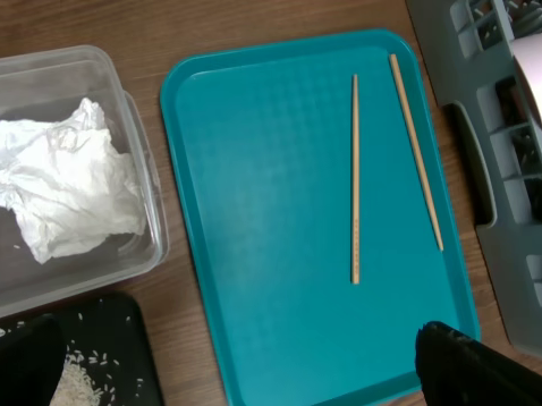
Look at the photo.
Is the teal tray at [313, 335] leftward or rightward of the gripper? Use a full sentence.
To bring the tool in line with the teal tray at [313, 335], nudge it right.
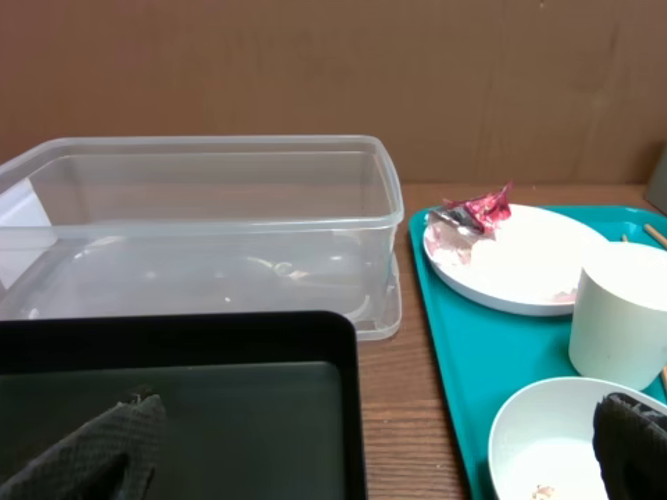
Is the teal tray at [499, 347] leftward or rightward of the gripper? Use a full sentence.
To bring the tool in line with the teal tray at [499, 347], nudge it right.
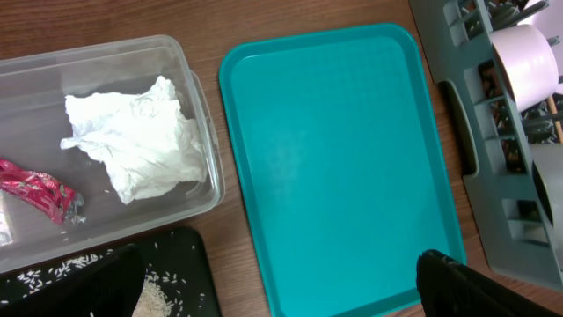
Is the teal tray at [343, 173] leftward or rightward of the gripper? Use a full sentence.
To bring the tool in line with the teal tray at [343, 173], nudge it right.
